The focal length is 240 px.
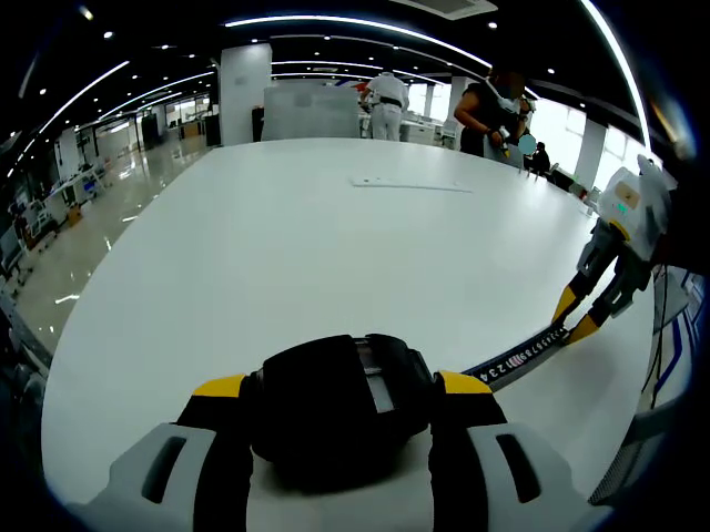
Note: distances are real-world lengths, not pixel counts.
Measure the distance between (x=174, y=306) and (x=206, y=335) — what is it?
0.197 ft

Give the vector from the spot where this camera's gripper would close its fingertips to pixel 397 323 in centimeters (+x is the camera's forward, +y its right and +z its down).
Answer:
(8.6, 3.8, -1.2)

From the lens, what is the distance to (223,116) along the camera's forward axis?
12.171ft

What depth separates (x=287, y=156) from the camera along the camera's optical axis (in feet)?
2.071

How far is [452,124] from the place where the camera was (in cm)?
419.2

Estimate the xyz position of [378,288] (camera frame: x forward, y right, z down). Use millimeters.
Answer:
(233, 29, 18)

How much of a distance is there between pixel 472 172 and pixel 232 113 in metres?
5.196

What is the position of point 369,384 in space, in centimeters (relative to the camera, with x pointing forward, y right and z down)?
(7.1, 0.7, 3.7)

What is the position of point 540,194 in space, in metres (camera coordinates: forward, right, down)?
(0.733, 0.831, -0.332)

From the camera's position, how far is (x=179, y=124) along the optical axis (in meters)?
3.557

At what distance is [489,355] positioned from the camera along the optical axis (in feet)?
0.576

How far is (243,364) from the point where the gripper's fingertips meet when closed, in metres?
0.097

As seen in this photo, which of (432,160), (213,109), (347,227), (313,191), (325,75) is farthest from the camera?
(325,75)

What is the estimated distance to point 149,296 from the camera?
194 millimetres

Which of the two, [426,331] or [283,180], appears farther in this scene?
[283,180]

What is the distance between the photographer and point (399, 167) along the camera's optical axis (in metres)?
0.599

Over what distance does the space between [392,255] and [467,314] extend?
11.3cm

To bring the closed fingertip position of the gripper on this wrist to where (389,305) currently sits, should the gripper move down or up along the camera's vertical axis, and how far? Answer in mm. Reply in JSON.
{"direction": "up", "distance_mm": 26}

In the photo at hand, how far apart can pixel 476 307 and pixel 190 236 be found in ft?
1.257

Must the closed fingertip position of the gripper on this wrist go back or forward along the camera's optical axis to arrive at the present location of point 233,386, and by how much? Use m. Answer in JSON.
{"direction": "back", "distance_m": 0.034}

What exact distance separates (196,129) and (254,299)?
594.1 centimetres

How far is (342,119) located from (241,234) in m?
0.940

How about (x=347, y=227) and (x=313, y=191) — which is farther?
(x=313, y=191)

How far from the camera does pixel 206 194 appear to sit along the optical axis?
403 mm

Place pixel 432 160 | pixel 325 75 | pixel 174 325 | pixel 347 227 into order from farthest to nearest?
pixel 325 75, pixel 432 160, pixel 347 227, pixel 174 325

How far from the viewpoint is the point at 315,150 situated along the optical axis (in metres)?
0.709
